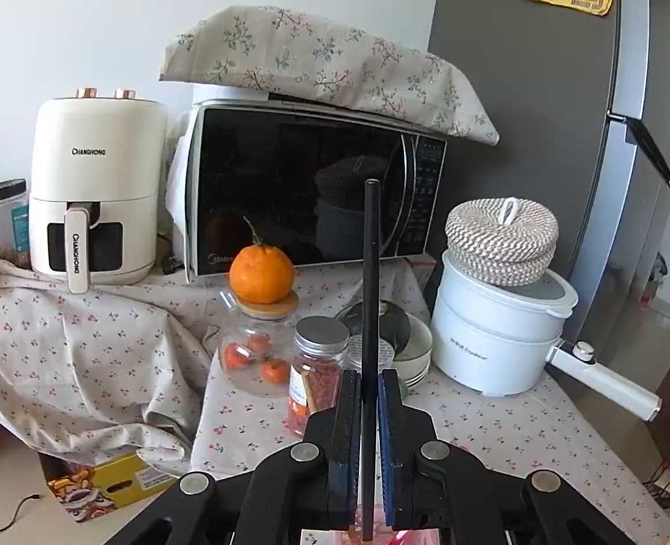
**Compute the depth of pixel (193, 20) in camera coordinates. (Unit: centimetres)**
Roughly 59.9 centimetres.

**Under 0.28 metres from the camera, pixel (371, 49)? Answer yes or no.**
No.

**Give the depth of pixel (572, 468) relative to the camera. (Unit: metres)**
Roughly 0.365 metres.

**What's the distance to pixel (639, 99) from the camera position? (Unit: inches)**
Roughly 16.5 inches.

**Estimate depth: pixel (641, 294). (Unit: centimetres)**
Roughly 105.8 centimetres.

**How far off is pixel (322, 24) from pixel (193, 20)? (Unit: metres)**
Roughly 0.400 metres.

